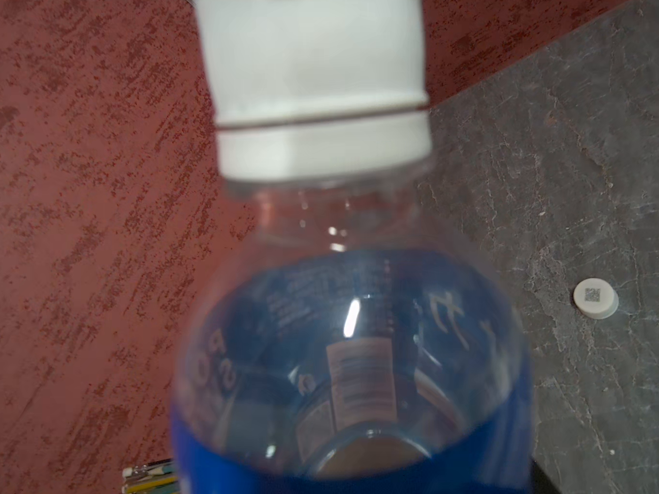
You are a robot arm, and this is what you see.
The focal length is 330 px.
depth of the surface at column 484, row 23
No need to be exact.
=> 50 centimetres.
Is it the surface at column 177, row 172 or the surface at column 572, row 109 that's closer to the camera?
=> The surface at column 572, row 109 is closer to the camera.
please estimate depth for the surface at column 24, row 112
No need to be exact.
=> That's 47 centimetres.
I'd like the distance from the camera to the surface at column 526, row 289. No need to be exact.
=> Approximately 31 centimetres.
70 centimetres — is the surface at column 105, row 389 closer than that to the camera?
=> Yes
Estimate, in the real 3D scene, the distance from the surface at column 526, row 289 to the surface at column 105, row 389. No need to be exact.
=> Around 54 centimetres, point to point.
Depth reading at the surface at column 102, row 382? No need to be exact.
=> Estimated at 48 centimetres.
